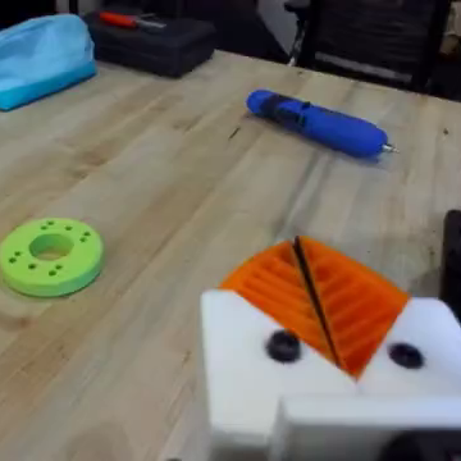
<question>How far off is the blue screwdriver from whoever took this picture?
a: 24 inches
b: 12 inches</question>
<answer>a</answer>
<question>The blue screwdriver less wide than 1 inch?
a: Yes
b: No</question>
<answer>b</answer>
<question>Need to know how long the blue screwdriver is before moving on.
a: 4 inches
b: 17 inches
c: 9 inches
d: 2 inches</question>
<answer>c</answer>
<question>How far off is the blue pouch from whoever took this picture?
a: 79 inches
b: 46 inches
c: 27 inches
d: 136 inches</question>
<answer>c</answer>
